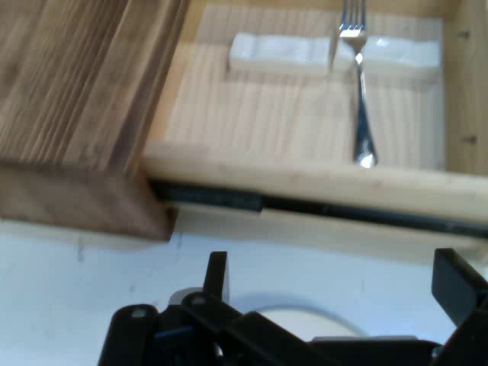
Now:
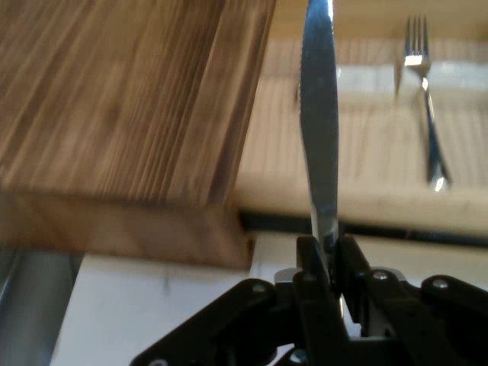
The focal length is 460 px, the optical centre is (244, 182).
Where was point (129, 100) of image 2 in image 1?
[32, 57]
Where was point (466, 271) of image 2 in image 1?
[383, 250]
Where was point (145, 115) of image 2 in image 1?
[47, 74]
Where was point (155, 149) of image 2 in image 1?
[54, 112]
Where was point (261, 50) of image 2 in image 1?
[182, 10]
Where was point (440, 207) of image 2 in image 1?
[352, 182]
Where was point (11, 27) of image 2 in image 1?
out of view
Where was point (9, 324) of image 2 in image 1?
out of view
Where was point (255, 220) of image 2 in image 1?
[168, 193]
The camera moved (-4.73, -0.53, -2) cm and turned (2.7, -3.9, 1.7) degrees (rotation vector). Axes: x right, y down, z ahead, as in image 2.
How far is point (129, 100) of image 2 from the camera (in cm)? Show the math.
Same point in image 1: (32, 57)
Lens distortion: small
With the camera's turn undone = (32, 57) rotated by (-2.7, 3.9, -1.7) degrees = (68, 89)
Parallax in x = 68 - 129 = -61 px
Pixels from centre = 68 - 244 = -176 px
Depth = (focal length * move right - pixels from centre * move ahead) / parallax = (460 * (-4.73) - (-176) * (-2)) / (-61) = (-2175.8 - 352) / (-61) = -2527.8 / (-61) = 41.4 cm
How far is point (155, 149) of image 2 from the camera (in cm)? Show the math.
Same point in image 1: (54, 112)
Lens distortion: small
With the camera's turn undone = (54, 112) rotated by (-2.7, 3.9, -1.7) degrees = (89, 141)
Parallax in x = 89 - 155 = -66 px
Pixels from centre = 89 - 244 = -155 px
Depth = (focal length * move right - pixels from centre * move ahead) / parallax = (460 * (-4.73) - (-155) * (-2)) / (-66) = (-2175.8 - 310) / (-66) = -2485.8 / (-66) = 37.7 cm
